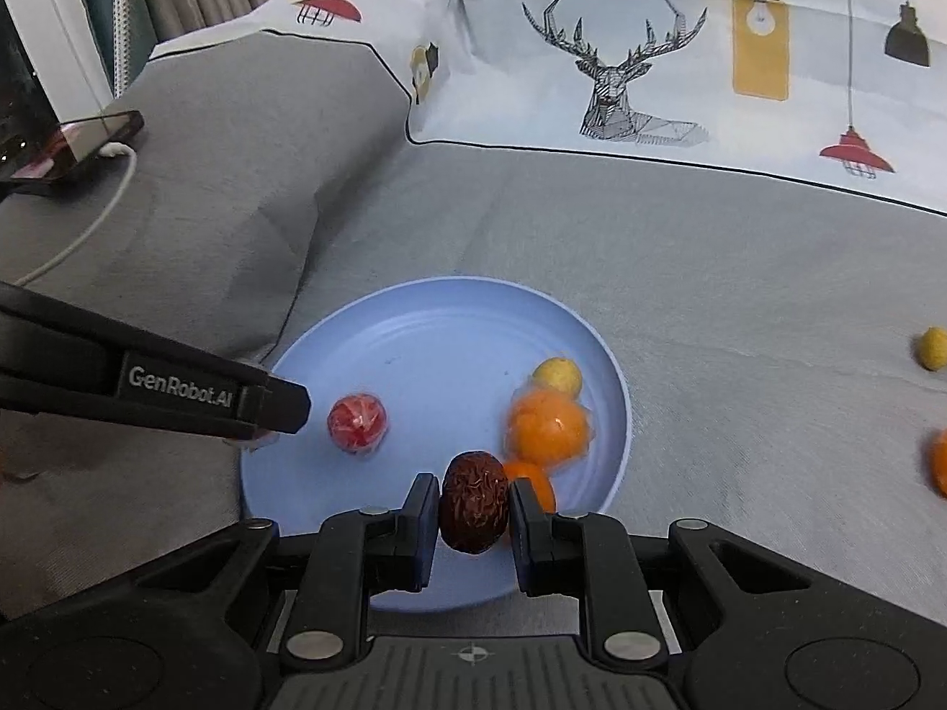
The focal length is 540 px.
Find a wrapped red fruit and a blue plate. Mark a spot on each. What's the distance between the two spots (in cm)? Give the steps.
Wrapped red fruit: pixel (358, 423), depth ≈ 26.5 cm
Blue plate: pixel (422, 342), depth ≈ 32.1 cm
Offset in the image plane ≈ 5.0 cm
Depth offset = 32.1 - 26.5 = 5.6 cm
Total distance = √(offset in the image plane² + depth offset²) = √(5.0² + 5.6²) = 7.5 cm
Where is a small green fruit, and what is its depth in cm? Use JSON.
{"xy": [936, 348], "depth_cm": 24.6}
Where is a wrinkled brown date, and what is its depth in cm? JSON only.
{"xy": [475, 502], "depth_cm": 12.9}
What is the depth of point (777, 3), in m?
0.39
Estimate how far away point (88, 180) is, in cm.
25.0
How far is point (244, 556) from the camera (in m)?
0.08
